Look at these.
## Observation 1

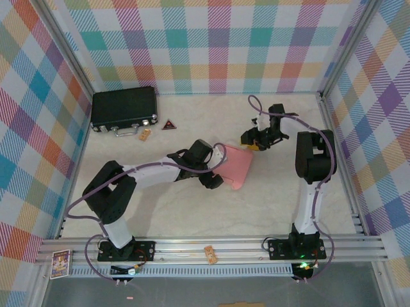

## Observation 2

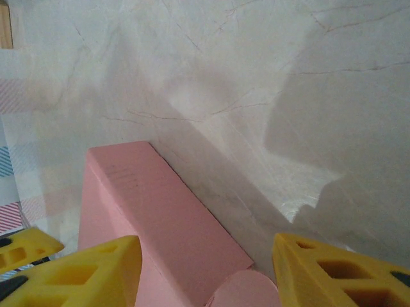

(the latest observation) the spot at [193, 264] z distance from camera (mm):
113
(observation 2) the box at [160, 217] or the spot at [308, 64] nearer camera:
spot at [308, 64]
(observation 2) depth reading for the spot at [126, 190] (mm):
132
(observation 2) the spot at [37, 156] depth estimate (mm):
417
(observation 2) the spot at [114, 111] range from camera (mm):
197
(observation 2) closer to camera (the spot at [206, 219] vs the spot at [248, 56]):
spot at [248, 56]
